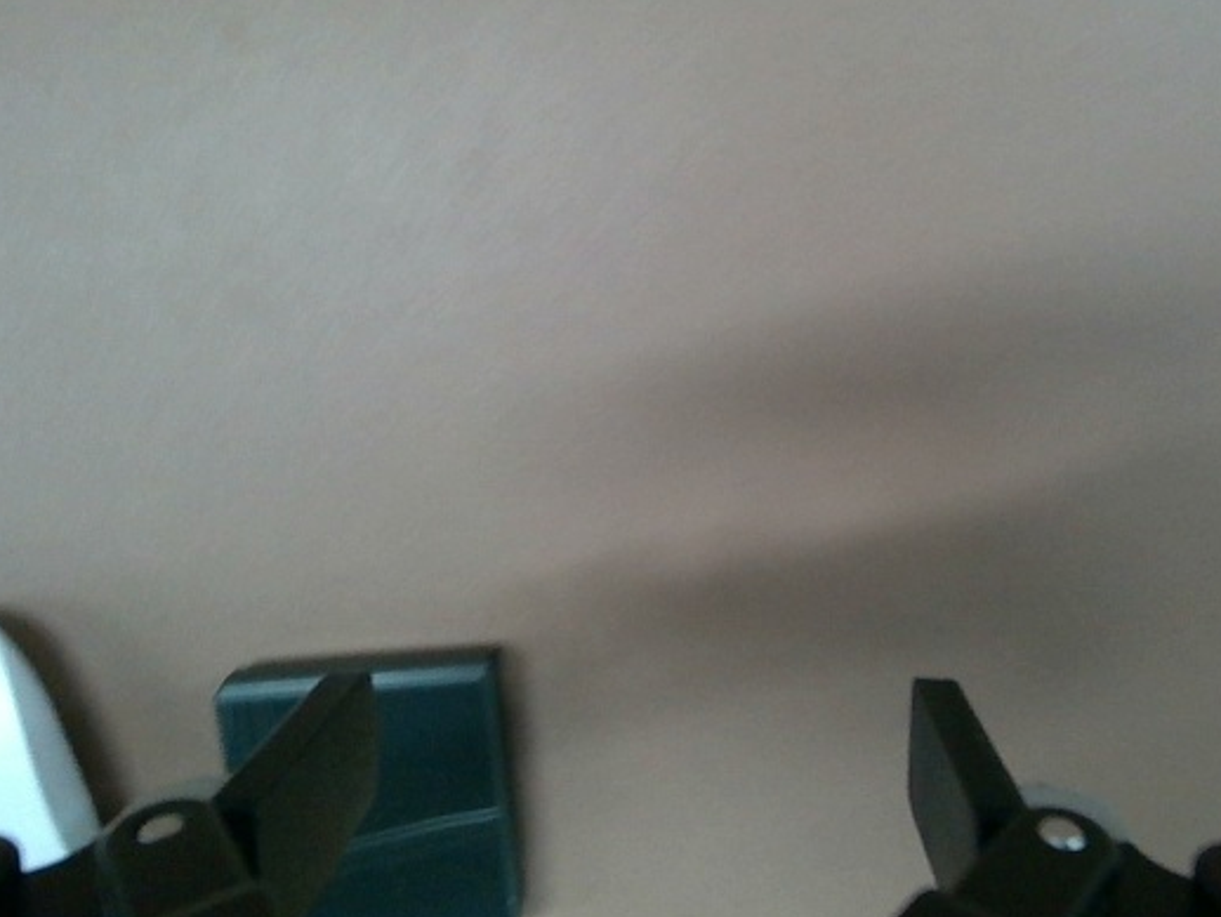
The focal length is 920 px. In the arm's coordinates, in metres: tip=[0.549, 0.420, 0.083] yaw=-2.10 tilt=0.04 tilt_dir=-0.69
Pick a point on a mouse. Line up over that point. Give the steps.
Mouse: at (1, 734)
Where the gripper would land: (666, 562)
Offset right in the picture ≈ -0.175 m
Offset up in the picture ≈ -0.038 m
Picture right, in the arm's axes = (cos(yaw), sin(yaw)) = (cos(-2.10), sin(-2.10)) = (-0.505, -0.863)
Picture up, in the arm's axes = (-sin(yaw), cos(yaw)) = (0.863, -0.505)
Move = offset right × picture right + offset up × picture up = -0.175 × (-0.505, -0.863) + (-0.038) × (0.863, -0.505) = (0.056, 0.170) m
Target = tip + move = (0.549, 0.420) + (0.056, 0.170) = (0.605, 0.590) m
Distance to move = √(0.056² + 0.170²) = 0.179 m
Lined up to begin with (within 0.02 m)? 0.179 ≥ 0.02, so no
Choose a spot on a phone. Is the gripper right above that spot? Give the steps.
Phone: at (408, 767)
Where the gripper would land: (666, 562)
Offset right in the picture ≈ -0.069 m
Offset up in the picture ≈ -0.051 m
Picture right, in the arm's axes = (cos(yaw), sin(yaw)) = (cos(-2.10), sin(-2.10)) = (-0.505, -0.863)
Picture up, in the arm's axes = (-sin(yaw), cos(yaw)) = (0.863, -0.505)
Move = offset right × picture right + offset up × picture up = -0.069 × (-0.505, -0.863) + (-0.051) × (0.863, -0.505) = (-0.009, 0.085) m
Target = tip + move = (0.549, 0.420) + (-0.009, 0.085) = (0.540, 0.505) m
Distance to move = √((-0.009)² + 0.085²) = 0.085 m
Lined up (within 0.02 m)? 0.085 ≥ 0.02, so no
